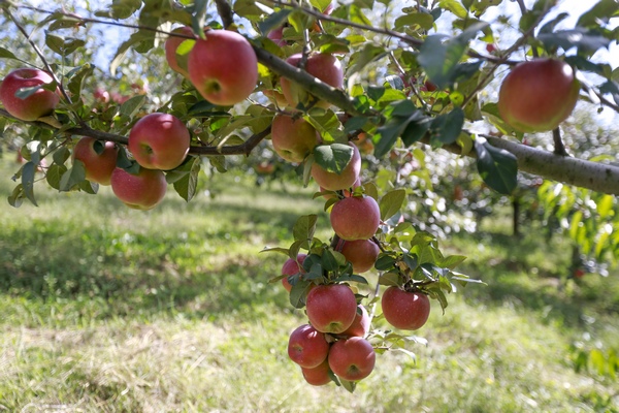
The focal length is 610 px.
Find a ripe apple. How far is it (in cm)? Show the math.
Position in the image: (538, 95)
Endpoints: (501, 117), (574, 73)
Span in pixels = √((574 - 501)² + (117 - 73)²) = 85 px
Real span ≈ 8.5 cm
Depth = focal length · real span / span in pixels = 610 · 8.5 / 85 = 61.0 cm
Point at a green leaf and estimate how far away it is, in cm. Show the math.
Position in the image: (575, 39)
Endpoints: (538, 38), (610, 41)
Span in pixels = √((610 - 538)² + (41 - 38)²) = 72 px
Real span ≈ 6.6 cm
Depth = focal length · real span / span in pixels = 610 · 6.6 / 72 = 55.9 cm
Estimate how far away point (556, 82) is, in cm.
60.4
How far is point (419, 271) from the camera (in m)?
0.869
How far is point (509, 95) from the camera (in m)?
0.631
